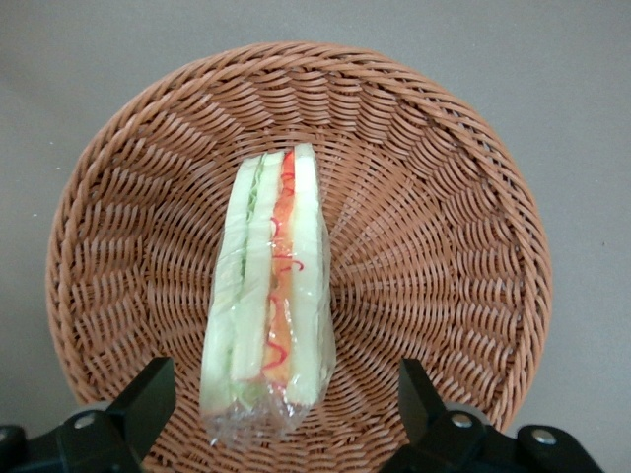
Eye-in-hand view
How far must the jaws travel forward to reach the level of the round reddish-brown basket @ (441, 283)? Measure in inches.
About 3.8 inches.

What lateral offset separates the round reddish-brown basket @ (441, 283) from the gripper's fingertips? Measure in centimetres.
It comes to 9.6 centimetres to the right.

